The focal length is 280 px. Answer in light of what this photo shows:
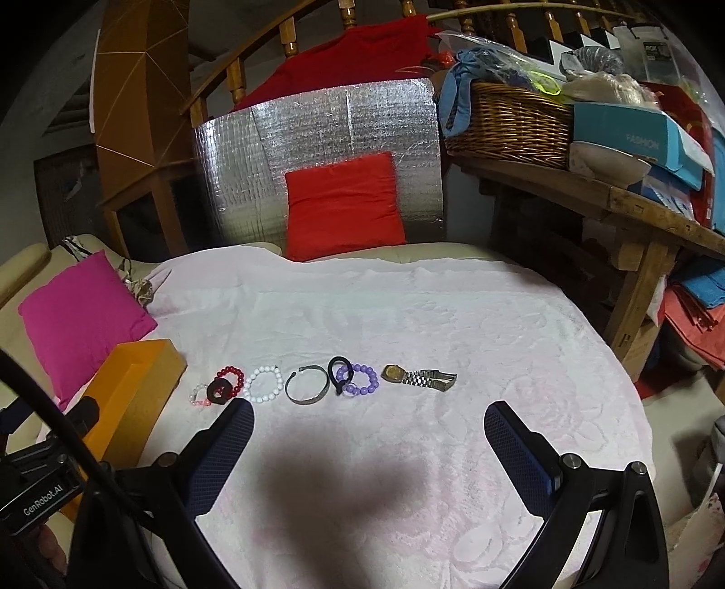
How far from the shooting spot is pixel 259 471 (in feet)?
0.882

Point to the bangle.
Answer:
(307,385)

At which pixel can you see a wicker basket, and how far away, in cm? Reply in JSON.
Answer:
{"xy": [507, 120], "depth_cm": 49.7}

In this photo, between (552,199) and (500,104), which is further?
(500,104)

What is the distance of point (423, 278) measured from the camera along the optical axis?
58.0 centimetres

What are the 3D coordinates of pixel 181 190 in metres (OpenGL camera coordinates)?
(-0.776, 0.543, -0.885)

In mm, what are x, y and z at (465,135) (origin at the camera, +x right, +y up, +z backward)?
(264, 496, -596)

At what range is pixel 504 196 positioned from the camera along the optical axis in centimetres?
94.5

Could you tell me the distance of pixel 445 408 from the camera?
1.039ft

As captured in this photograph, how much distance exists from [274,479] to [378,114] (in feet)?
3.633

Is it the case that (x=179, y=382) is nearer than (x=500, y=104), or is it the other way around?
(x=179, y=382)

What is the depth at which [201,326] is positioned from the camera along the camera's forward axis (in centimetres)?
55.8

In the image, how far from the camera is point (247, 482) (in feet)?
0.847

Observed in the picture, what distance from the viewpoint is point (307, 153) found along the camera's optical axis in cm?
93.0

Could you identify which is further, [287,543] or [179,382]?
[179,382]

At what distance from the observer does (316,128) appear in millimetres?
870

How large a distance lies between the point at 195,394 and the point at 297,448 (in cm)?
21.9

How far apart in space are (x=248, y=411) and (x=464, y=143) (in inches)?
31.58

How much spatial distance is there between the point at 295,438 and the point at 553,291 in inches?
22.34
